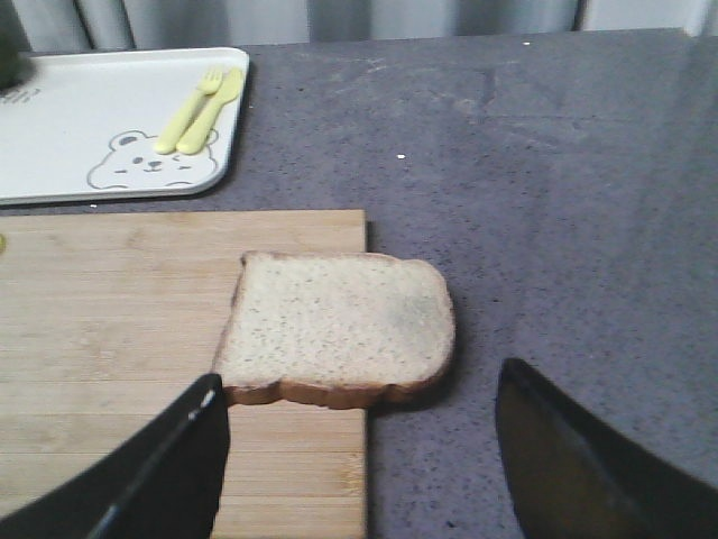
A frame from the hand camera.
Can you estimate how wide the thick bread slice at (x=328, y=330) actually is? 134 mm
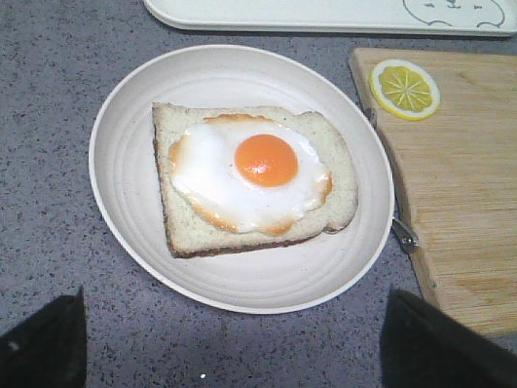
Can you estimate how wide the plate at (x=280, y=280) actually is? 196 mm
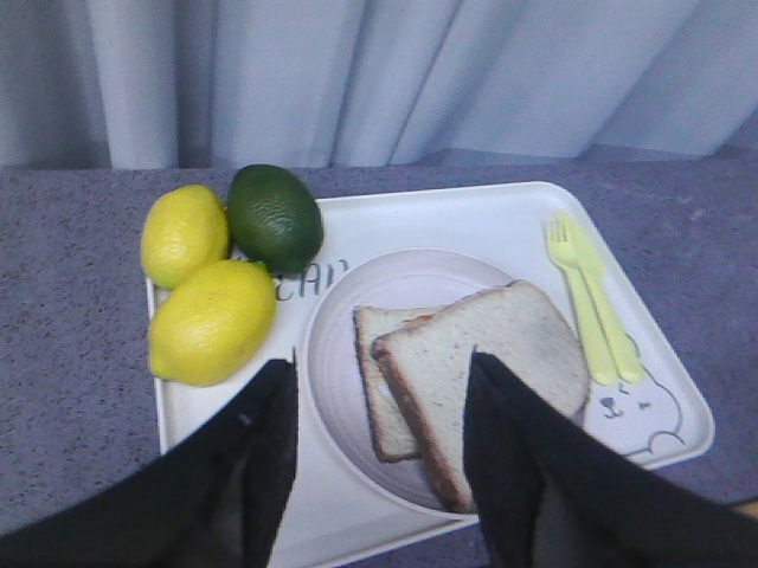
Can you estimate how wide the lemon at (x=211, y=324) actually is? 59 mm
